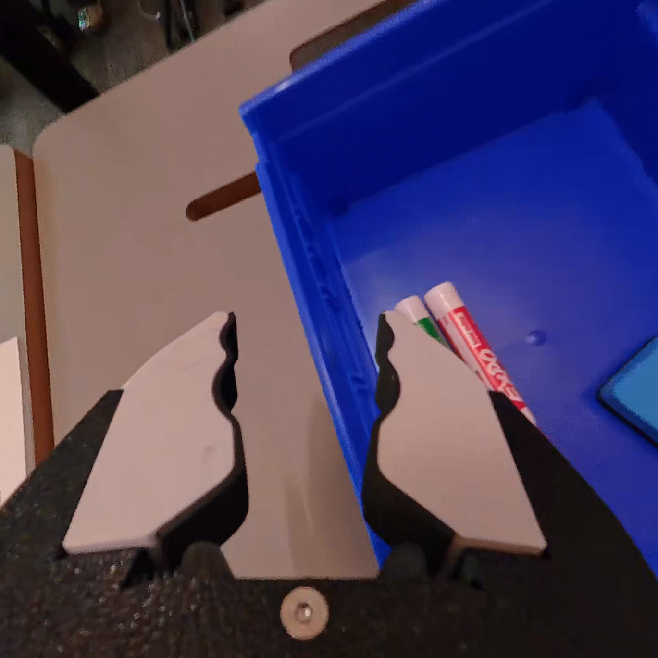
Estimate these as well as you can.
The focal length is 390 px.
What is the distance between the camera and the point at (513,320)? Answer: 23.7 centimetres
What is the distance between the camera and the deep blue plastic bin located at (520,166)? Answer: 25.9 centimetres
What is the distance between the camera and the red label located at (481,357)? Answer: 21.8 centimetres
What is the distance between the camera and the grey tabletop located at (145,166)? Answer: 34.2 centimetres
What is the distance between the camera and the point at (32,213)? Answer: 36.7 centimetres
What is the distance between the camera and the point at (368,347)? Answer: 25.2 centimetres
